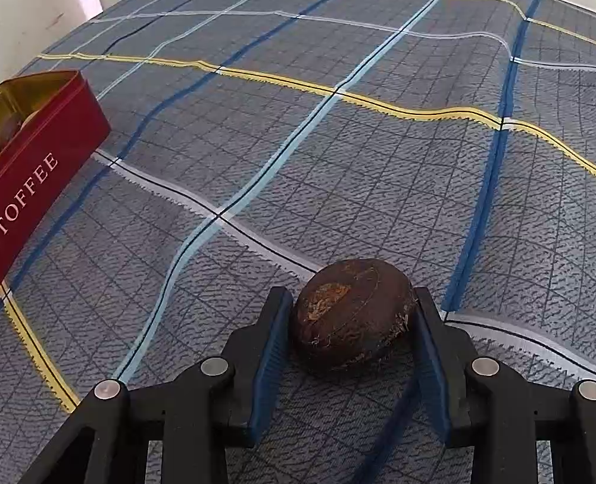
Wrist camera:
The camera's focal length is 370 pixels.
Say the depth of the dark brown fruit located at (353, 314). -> In camera coordinates, the dark brown fruit located at (353, 314) has a depth of 4.0in.
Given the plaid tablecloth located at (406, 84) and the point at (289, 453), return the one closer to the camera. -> Comparing how far the plaid tablecloth located at (406, 84) and the point at (289, 453) are from the camera, the nearer is the point at (289, 453).
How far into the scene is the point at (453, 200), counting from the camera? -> In camera coordinates, the point at (453, 200) has a depth of 5.9in.
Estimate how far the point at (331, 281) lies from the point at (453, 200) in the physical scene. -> The distance separating the point at (453, 200) and the point at (331, 281) is roughly 2.9in.
